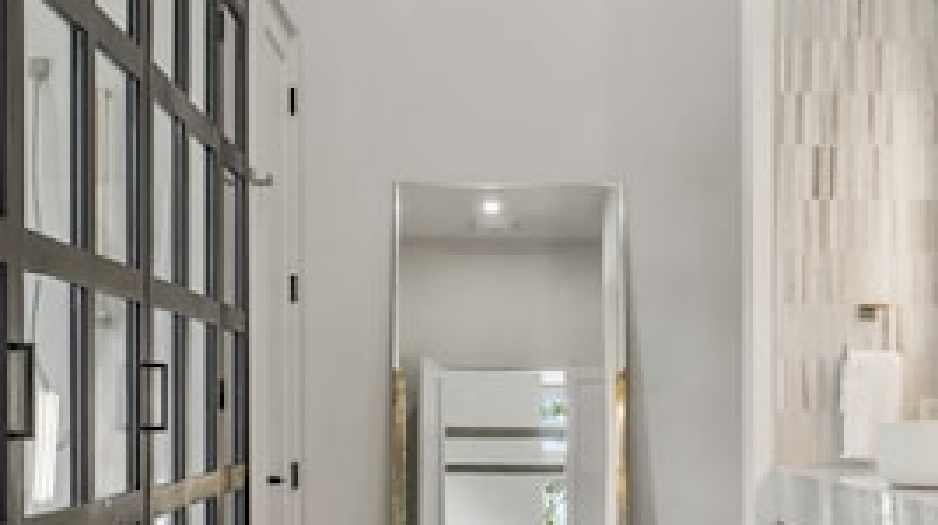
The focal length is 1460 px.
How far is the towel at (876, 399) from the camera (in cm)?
358.0
